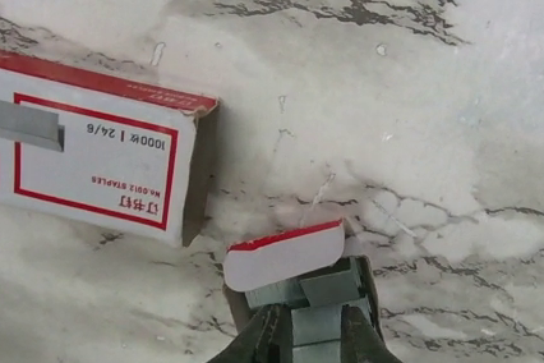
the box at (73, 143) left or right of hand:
left
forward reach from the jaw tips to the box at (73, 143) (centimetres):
2.9
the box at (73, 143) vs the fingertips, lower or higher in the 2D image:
higher
